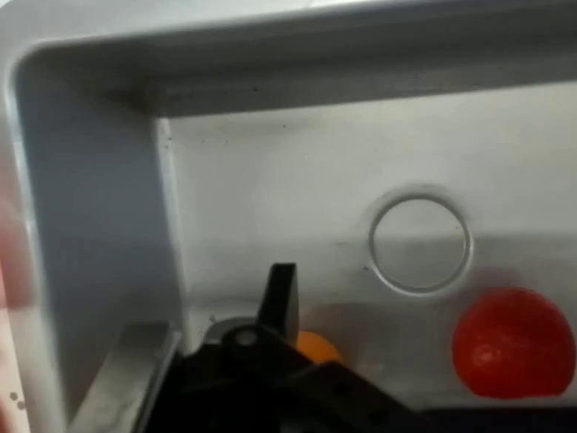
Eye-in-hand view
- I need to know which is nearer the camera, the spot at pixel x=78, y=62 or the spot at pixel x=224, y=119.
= spot at pixel x=78, y=62
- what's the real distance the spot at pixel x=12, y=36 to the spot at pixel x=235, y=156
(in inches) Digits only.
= 3.5
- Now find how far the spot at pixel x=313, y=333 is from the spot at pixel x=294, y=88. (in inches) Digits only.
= 4.1
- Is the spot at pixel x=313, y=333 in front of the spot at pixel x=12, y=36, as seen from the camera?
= No.
